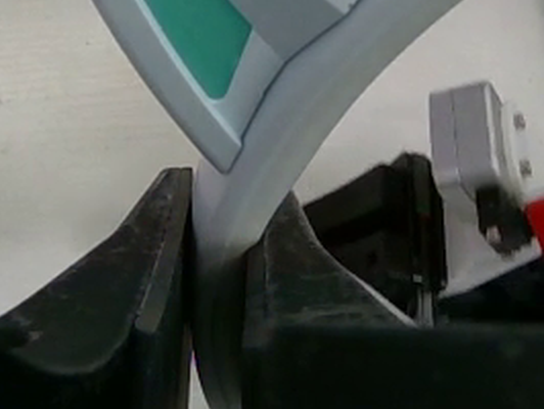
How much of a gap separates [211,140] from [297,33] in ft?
0.056

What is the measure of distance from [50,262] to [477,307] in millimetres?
207

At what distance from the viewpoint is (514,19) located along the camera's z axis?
577 mm

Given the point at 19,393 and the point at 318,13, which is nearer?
the point at 19,393

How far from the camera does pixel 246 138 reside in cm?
9.7

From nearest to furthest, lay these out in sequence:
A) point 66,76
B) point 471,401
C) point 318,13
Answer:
point 471,401 → point 318,13 → point 66,76

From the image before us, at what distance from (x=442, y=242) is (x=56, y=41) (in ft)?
0.724

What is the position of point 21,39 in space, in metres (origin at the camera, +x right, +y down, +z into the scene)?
(-0.128, -0.084, 0.400)

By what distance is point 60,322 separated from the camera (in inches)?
3.13

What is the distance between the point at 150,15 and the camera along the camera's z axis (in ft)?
0.289

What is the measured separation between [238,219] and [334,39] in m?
0.026

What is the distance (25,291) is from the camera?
0.402m

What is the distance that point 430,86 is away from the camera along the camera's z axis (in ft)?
1.755

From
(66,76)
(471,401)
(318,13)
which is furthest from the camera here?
(66,76)

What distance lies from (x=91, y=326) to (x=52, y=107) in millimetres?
348

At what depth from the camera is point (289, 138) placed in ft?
0.310

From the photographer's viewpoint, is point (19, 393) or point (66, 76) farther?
point (66, 76)

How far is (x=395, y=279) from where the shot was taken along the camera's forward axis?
325 mm

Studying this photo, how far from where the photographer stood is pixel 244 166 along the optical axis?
0.097m

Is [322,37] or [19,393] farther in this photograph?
[322,37]

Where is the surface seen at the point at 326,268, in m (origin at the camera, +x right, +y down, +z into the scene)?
(0.006, 0.008, 0.098)

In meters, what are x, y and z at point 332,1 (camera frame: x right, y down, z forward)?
(0.007, -0.022, 0.085)
